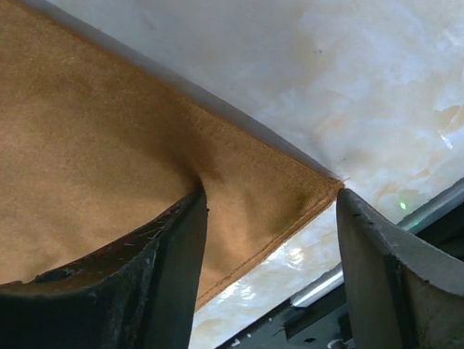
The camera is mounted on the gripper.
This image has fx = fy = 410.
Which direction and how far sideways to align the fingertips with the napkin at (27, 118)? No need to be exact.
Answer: Left: 7cm.
